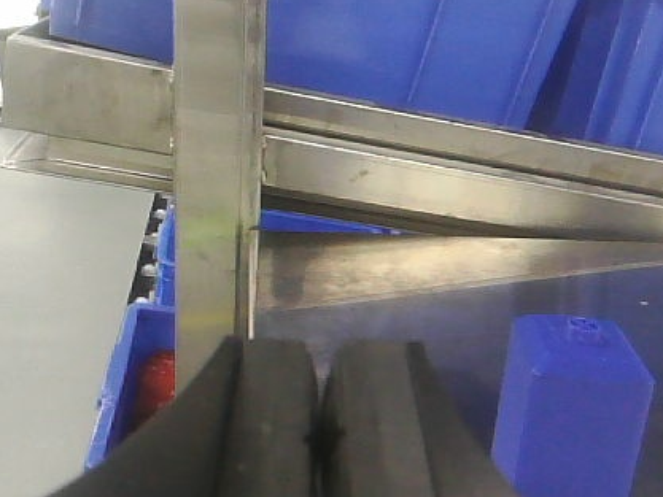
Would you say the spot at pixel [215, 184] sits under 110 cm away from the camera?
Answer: yes
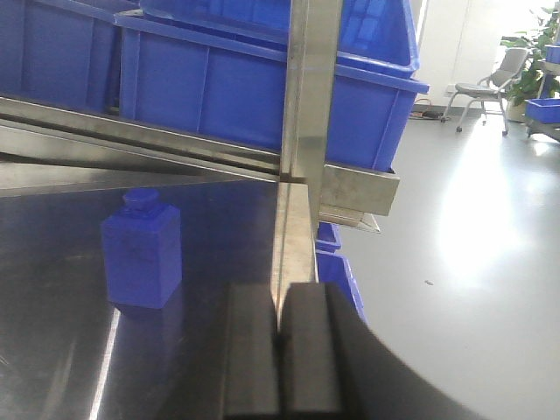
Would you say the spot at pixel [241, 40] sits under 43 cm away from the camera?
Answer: no
